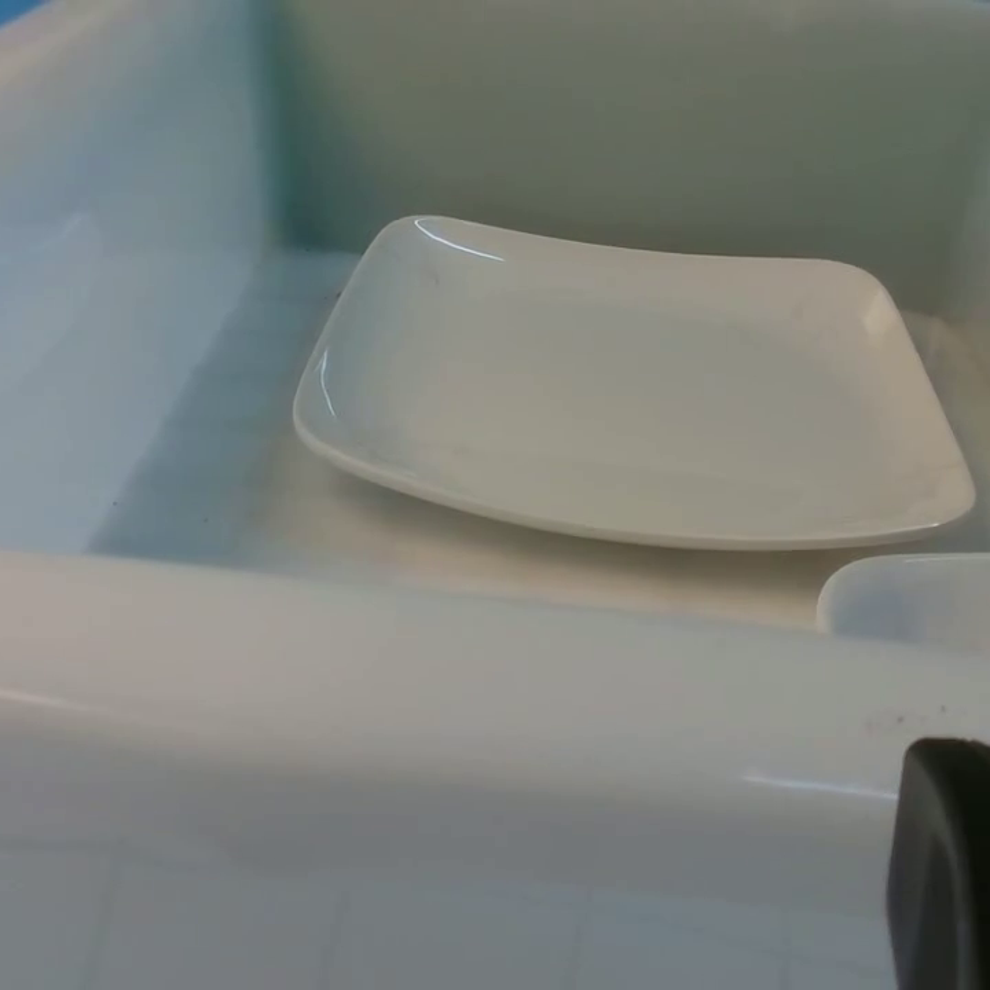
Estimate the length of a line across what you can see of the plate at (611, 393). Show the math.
True size ≈ 22.9 cm
Edges: (312, 355), (949, 426)
Size in pixels = √((949 - 312)² + (426 - 355)²) = 641 px
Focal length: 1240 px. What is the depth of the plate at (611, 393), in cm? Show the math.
Depth = focal length × true size / size in pixels = 1240 × 22.9 / 641 = 44.3 cm
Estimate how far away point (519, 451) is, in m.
0.428
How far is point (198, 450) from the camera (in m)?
0.417
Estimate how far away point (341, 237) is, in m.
0.569
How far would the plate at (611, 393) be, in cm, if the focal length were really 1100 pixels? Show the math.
Depth = focal length × true size / size in pixels = 1100 × 22.9 / 641 = 39.3 cm
